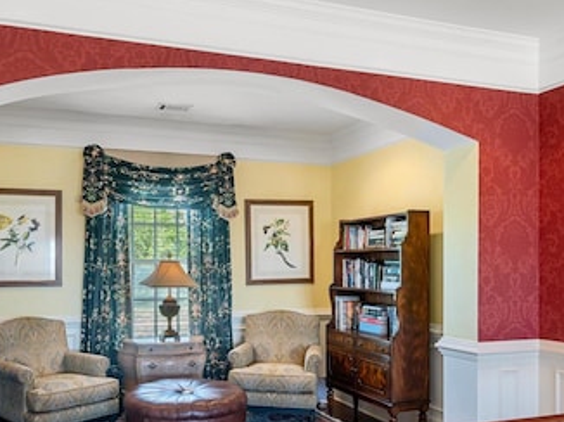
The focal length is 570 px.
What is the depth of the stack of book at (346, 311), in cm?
518.2
